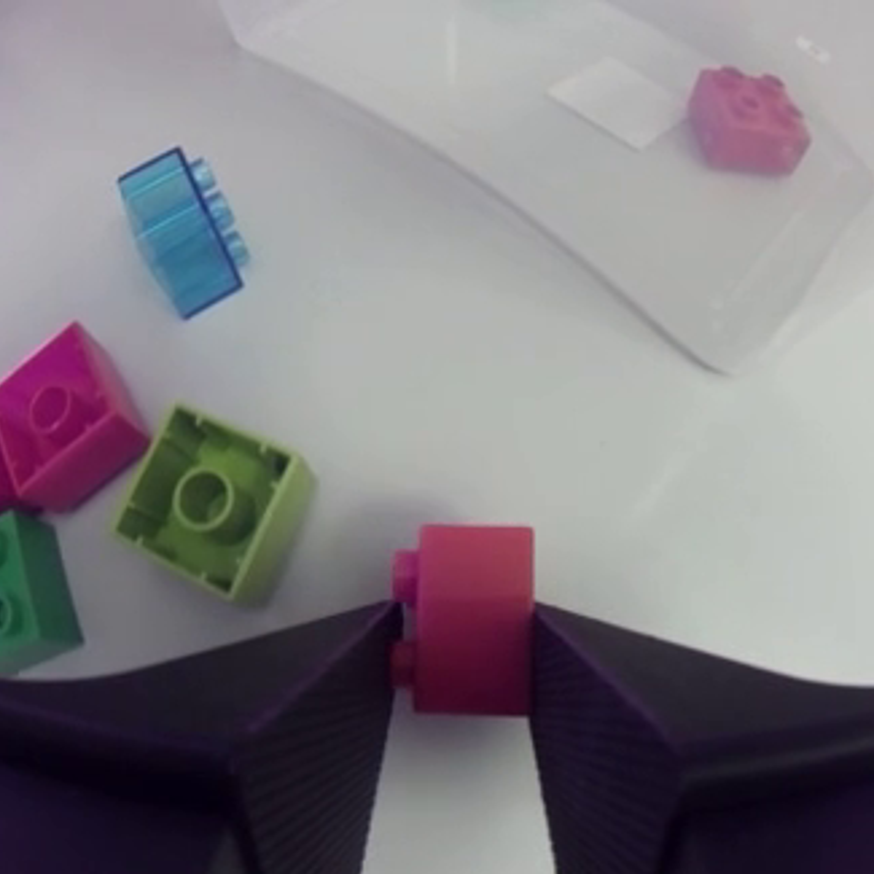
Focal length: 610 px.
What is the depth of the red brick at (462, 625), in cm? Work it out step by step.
Physical size ≈ 3.2 cm
Endpoints: (462, 525), (462, 713)
Apparent size = 713 − 525 = 188 px
Depth = focal length × physical size / apparent size = 610 × 3.2 / 188 = 10.4 cm
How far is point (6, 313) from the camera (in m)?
0.150
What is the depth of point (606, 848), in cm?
5.4
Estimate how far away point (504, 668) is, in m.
0.097
